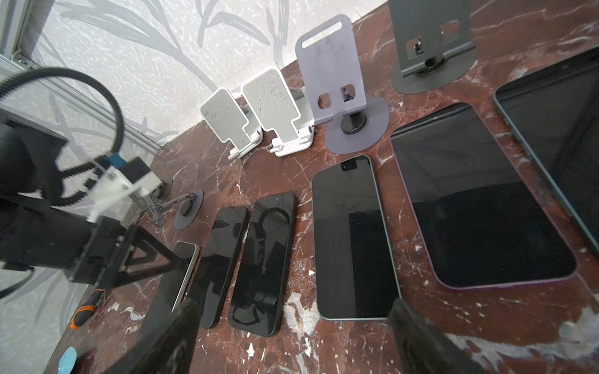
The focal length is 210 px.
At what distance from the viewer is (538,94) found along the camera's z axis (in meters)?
0.165

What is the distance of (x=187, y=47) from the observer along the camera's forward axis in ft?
1.670

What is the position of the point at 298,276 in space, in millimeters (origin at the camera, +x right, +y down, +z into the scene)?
(7, 86, 220)

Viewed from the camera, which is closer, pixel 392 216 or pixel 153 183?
pixel 392 216

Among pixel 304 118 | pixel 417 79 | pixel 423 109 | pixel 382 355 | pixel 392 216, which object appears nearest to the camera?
pixel 382 355

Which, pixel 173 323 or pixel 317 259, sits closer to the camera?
pixel 173 323

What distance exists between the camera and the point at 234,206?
341mm

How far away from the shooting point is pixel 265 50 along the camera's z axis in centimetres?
49.3

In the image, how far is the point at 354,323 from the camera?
0.171m

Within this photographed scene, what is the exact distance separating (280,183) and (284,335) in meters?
0.171

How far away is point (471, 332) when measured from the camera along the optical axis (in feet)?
0.437

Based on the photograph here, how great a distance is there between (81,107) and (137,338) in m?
0.693

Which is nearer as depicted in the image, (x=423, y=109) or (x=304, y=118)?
(x=423, y=109)

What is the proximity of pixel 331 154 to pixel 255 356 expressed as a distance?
0.223 metres

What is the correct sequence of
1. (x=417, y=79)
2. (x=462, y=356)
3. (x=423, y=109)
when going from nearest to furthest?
(x=462, y=356)
(x=423, y=109)
(x=417, y=79)

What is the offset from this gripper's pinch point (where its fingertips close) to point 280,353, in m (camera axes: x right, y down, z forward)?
(-0.009, 0.092, 0.100)

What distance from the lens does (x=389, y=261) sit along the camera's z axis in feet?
0.561

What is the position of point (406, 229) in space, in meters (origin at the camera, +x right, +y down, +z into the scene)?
(0.099, 0.033, 0.182)

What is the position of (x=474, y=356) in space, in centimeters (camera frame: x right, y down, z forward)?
(11.2, 9.5, 12.8)

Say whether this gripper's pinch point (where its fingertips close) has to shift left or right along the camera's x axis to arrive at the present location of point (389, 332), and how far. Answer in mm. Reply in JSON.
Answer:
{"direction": "right", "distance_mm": 74}

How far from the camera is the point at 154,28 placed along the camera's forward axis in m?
0.483

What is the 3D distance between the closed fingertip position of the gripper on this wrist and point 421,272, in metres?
0.122

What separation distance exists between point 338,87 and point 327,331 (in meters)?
0.215

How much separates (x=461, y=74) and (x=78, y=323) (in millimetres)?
745

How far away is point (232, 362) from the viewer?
0.218 meters

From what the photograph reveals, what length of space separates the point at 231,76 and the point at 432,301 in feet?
1.958

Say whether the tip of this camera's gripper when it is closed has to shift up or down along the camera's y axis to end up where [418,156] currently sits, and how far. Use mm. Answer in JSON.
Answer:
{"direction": "up", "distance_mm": 79}
